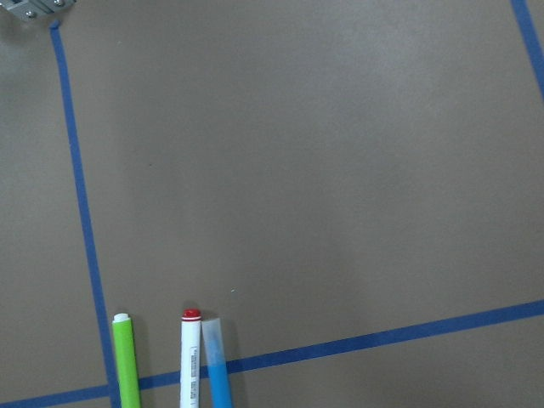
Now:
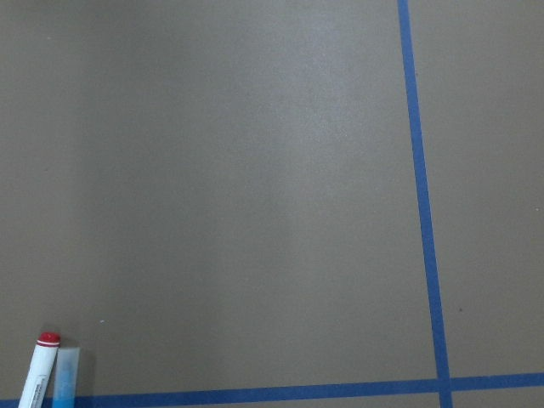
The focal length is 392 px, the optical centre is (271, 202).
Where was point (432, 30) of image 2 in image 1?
out of view
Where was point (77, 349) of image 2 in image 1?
[218, 319]
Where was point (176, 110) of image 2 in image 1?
[249, 72]
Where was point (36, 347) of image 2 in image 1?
[183, 323]
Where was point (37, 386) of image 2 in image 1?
[192, 357]
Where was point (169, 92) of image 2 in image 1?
[238, 55]
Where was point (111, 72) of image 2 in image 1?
[179, 54]
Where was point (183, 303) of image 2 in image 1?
[303, 259]
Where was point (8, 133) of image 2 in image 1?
[108, 139]
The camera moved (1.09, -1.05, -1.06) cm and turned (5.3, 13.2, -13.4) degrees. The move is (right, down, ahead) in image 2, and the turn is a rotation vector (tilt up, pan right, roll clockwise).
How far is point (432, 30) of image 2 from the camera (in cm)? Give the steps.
In image 1: out of view, so can't triangulate
Depth ≈ 37.6 cm
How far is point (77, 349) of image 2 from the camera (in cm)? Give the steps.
In image 1: (218, 319)
Lens distortion: small
Corrected for the turn = (218, 319) rotated by (-5.3, -13.2, 13.4) degrees = (85, 341)
Parallax in x = 85 − 77 = 8 px, too small to triangulate
Depth ≈ 30.1 cm
